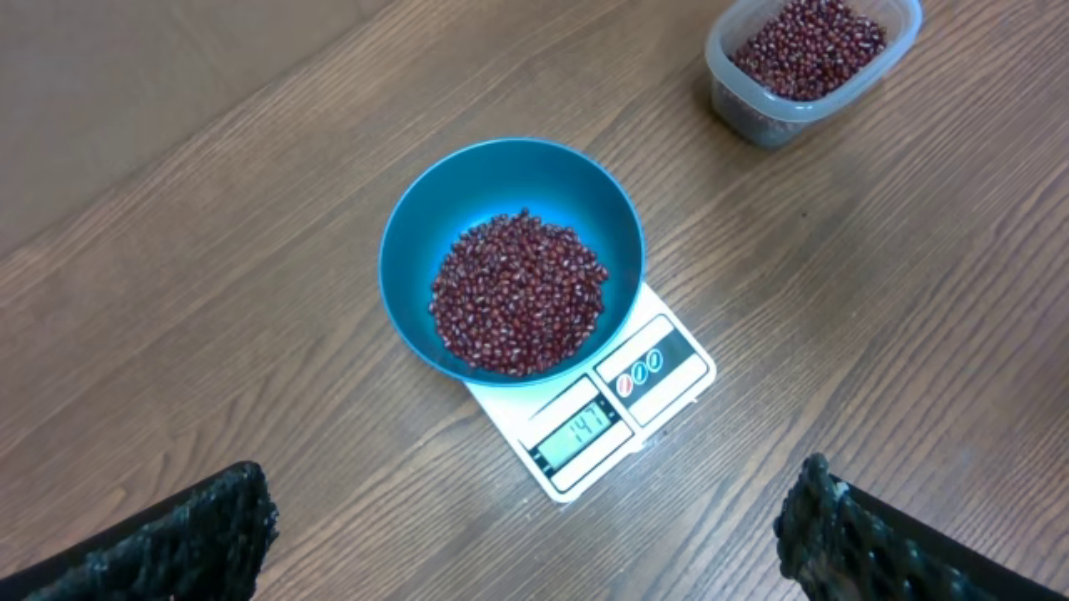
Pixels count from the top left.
1. Starting from the white scale at (577, 419), which way in the image do you go to reach the blue bowl at (503, 176): up or down?
Up.
2. Is the blue bowl at (503, 176) less than 40 centimeters wide from edge to edge?
Yes.
